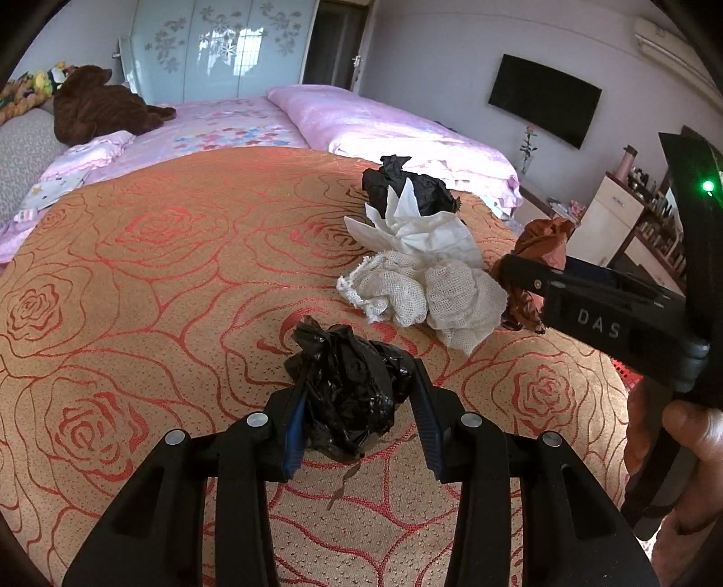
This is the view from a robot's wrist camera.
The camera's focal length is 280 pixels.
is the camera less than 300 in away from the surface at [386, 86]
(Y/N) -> Y.
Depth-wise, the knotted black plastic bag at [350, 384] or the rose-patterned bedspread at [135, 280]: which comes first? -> The closer one is the knotted black plastic bag.
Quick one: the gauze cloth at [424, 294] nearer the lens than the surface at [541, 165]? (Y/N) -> Y.
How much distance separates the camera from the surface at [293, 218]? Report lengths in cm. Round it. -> Around 23 cm.
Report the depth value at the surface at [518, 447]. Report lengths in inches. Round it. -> The surface at [518, 447] sits about 3 in away.
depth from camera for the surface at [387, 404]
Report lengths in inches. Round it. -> It's about 4 in away.
